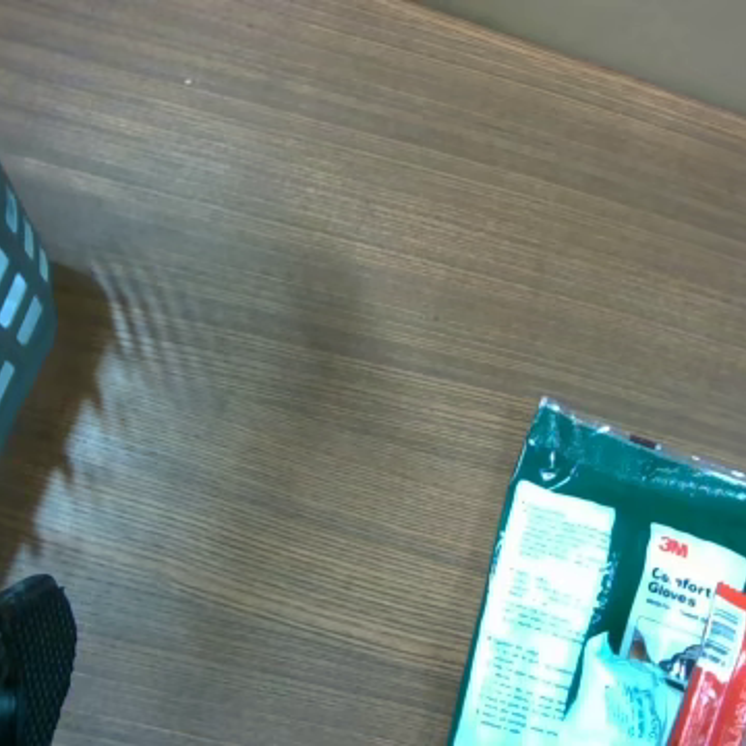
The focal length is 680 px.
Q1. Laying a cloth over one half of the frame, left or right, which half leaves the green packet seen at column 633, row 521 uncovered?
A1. Left

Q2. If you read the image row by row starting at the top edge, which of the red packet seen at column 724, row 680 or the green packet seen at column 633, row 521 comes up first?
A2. The green packet

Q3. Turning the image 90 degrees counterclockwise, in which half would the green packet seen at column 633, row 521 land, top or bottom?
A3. Top

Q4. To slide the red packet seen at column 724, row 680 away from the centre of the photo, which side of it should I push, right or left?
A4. Left

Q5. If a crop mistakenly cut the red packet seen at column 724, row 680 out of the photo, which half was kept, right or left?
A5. Left

